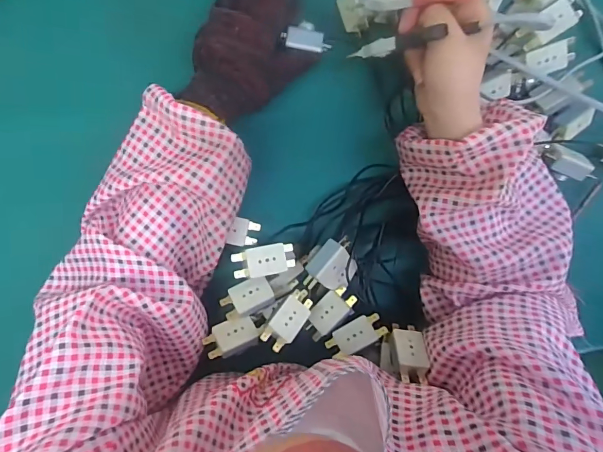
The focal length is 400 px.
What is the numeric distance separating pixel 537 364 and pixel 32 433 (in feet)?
1.089

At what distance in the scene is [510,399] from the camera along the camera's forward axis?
0.893ft

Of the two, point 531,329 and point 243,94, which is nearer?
point 531,329

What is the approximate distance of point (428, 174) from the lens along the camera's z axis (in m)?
0.381

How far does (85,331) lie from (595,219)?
578 mm

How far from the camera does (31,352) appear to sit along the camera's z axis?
0.296 metres

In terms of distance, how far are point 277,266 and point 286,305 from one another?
0.127 feet

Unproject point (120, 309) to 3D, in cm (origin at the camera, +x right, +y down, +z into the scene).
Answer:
(-14.9, 6.9, 32.1)

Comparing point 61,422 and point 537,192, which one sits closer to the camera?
point 61,422

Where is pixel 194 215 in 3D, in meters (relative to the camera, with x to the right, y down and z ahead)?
(-0.099, -0.010, 0.364)

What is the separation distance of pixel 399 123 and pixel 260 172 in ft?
0.536

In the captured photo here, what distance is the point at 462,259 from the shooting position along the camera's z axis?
0.365 m

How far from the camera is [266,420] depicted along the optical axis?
0.249 meters

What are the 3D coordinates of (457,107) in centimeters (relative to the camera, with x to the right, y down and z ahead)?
(12.1, -9.4, 32.8)

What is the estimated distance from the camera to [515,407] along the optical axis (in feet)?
0.867

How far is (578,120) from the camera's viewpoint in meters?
0.440

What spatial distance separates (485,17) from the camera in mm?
319

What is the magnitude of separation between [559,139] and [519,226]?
0.429 ft

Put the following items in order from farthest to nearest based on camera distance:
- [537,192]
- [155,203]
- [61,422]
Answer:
1. [537,192]
2. [155,203]
3. [61,422]

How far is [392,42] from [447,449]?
11.73 inches

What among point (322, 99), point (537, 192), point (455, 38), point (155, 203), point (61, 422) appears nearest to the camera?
point (61, 422)

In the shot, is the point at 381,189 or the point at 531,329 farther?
the point at 381,189

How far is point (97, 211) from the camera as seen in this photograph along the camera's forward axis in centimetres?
36.2
